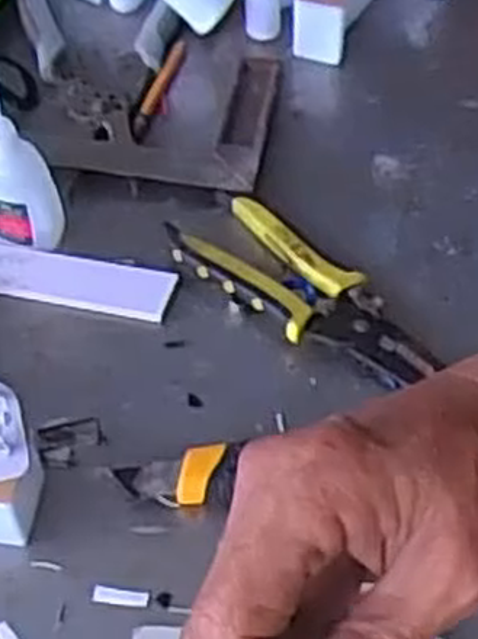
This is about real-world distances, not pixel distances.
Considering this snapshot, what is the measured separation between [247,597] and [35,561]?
0.271 m

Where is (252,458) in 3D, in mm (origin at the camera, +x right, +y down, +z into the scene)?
(4, 38, 302)

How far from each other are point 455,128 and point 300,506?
1.499 feet

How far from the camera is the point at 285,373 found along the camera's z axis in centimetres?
57.7

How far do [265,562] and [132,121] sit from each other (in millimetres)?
448

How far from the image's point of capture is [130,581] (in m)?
0.510

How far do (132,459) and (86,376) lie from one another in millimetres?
56

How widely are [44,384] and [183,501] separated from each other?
0.102 metres

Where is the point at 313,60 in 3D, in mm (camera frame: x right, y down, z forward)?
(46, -160, 721)

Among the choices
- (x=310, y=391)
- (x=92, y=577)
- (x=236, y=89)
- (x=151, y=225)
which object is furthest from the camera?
(x=236, y=89)

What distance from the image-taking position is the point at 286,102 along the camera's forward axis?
69.4 cm

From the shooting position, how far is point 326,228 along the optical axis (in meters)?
0.630

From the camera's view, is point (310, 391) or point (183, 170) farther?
point (183, 170)

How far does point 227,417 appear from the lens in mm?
560

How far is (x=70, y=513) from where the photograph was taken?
531 millimetres

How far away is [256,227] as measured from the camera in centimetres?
63.1

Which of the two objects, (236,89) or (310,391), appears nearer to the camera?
(310,391)

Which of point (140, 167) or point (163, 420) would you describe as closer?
point (163, 420)

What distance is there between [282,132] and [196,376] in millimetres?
179

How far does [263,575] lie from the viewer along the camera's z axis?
0.880ft

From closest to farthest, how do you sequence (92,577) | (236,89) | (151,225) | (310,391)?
(92,577)
(310,391)
(151,225)
(236,89)

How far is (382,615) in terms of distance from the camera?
0.279 m

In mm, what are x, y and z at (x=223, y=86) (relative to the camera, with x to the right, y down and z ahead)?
(-10, -143, 713)
